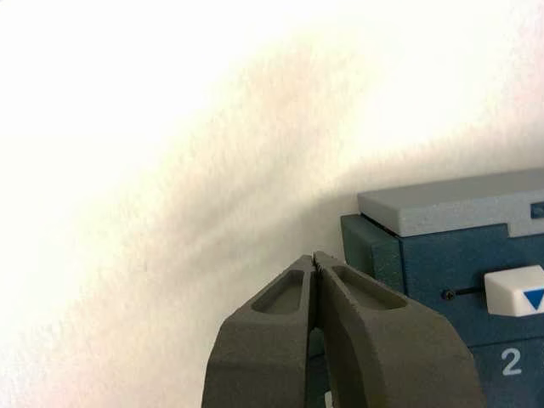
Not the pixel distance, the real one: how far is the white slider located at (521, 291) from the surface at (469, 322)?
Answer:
About 0.021 metres, straight-line.
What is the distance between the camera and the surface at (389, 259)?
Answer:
It's roughly 0.121 metres from the lens.
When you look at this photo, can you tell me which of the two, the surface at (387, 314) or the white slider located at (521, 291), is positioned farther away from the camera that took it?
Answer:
The white slider located at (521, 291) is further away.
